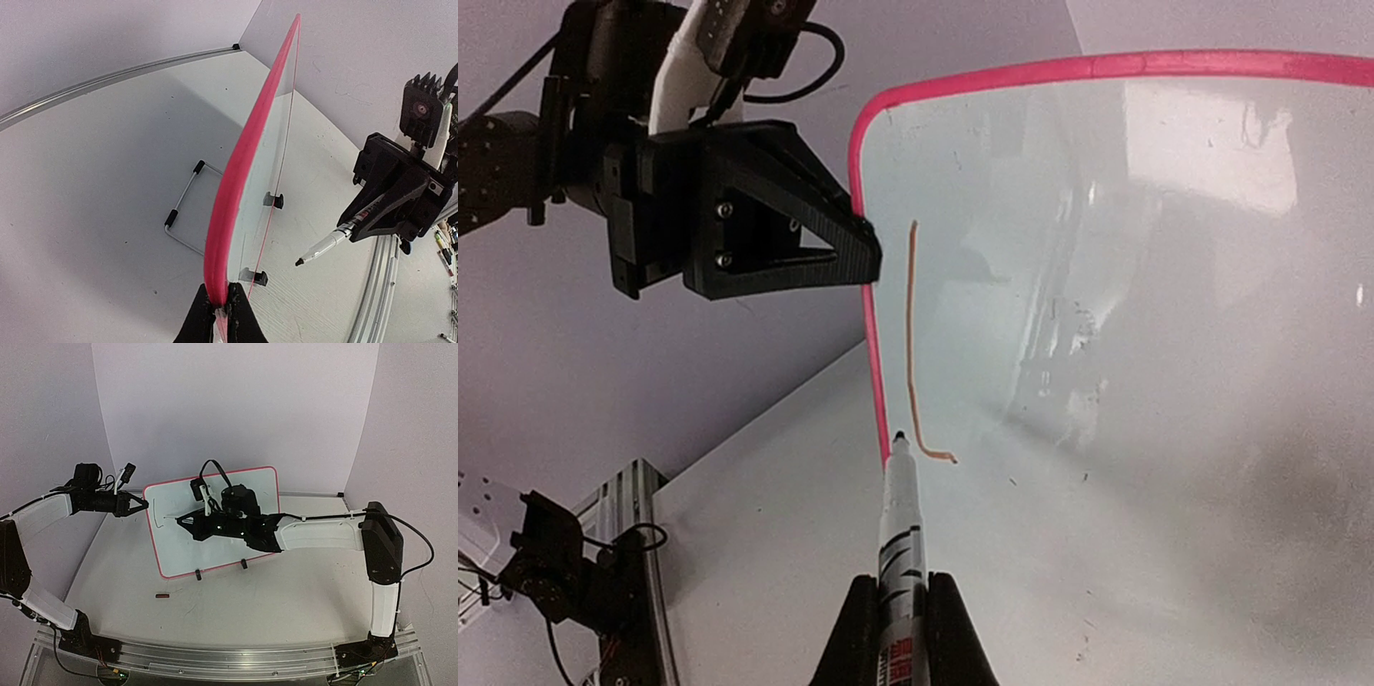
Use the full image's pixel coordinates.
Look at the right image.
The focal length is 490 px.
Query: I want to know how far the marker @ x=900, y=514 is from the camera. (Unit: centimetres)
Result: 10.9
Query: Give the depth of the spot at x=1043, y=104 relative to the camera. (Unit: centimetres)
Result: 10.5
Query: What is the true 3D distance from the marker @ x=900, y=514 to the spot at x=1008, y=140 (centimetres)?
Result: 9.6
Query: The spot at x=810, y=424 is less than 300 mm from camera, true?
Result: no
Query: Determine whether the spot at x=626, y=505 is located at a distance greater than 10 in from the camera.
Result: yes
